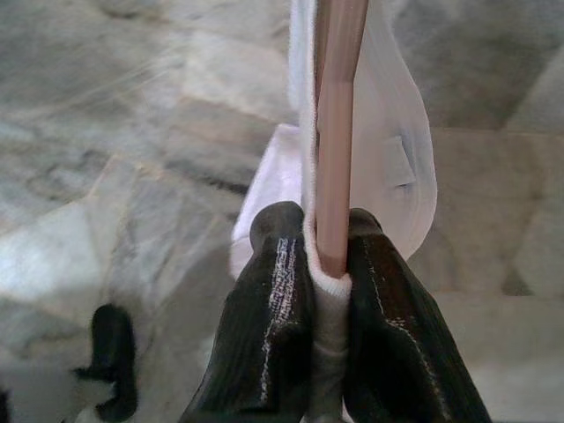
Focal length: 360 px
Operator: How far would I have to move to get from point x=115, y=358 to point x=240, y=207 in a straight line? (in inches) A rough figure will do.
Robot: 13 inches or so.
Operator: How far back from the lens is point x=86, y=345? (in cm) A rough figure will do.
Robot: Close to 63 centimetres.
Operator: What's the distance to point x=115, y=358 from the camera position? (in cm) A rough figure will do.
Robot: The depth is 58 centimetres.
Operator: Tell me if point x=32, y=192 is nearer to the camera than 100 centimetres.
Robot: yes
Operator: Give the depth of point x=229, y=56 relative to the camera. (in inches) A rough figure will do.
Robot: It's roughly 29 inches from the lens.
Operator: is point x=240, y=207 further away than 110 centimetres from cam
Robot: no
